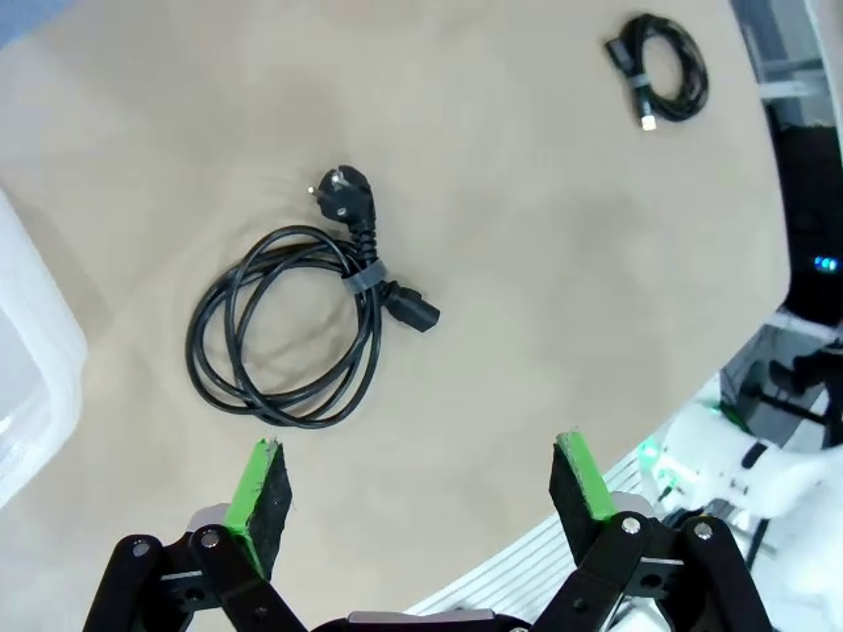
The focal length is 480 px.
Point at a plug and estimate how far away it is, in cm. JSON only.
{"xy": [405, 303], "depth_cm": 33.3}
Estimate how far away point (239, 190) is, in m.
0.292
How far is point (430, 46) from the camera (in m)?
0.320
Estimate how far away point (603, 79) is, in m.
0.387
